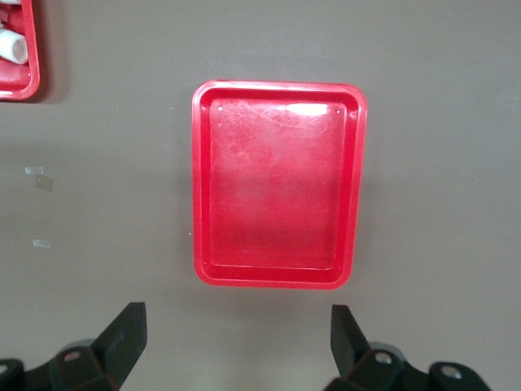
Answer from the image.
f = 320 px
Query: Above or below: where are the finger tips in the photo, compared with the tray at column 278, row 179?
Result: below
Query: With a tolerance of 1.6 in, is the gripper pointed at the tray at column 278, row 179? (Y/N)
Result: N
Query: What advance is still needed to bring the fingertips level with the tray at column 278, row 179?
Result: 367 mm
